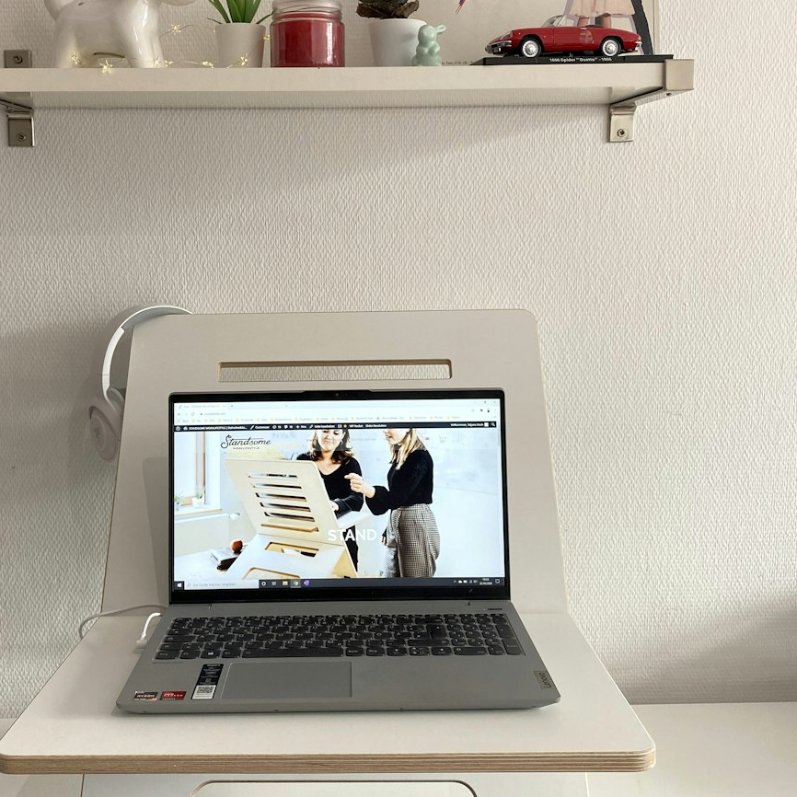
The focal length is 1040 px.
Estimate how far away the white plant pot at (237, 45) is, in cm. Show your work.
Endpoints: (215, 43), (265, 43)
True span ≈ 6.2 cm
Apparent span = 265 − 215 = 50 px
Distance = focal length × true span ÷ apparent span = 1040 × 6.2 ÷ 50 = 129.0 cm
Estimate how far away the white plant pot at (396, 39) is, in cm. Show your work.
Endpoints: (367, 24), (424, 24)
True span ≈ 6.9 cm
Apparent span = 424 − 367 = 57 px
Distance = focal length × true span ÷ apparent span = 1040 × 6.9 ÷ 57 = 125.9 cm
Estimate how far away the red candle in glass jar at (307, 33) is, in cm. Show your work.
Endpoints: (269, 33), (344, 33)
True span ≈ 8.9 cm
Apparent span = 344 − 269 = 75 px
Distance = focal length × true span ÷ apparent span = 1040 × 8.9 ÷ 75 = 123.4 cm
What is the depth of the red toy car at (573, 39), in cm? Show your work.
Endpoints: (487, 44), (642, 40)
True span ≈ 18.2 cm
Apparent span = √((642 − 487)² + (44 − 40)²) = 155 px
Distance = focal length × true span ÷ apparent span = 1040 × 18.2 ÷ 155 = 122.1 cm
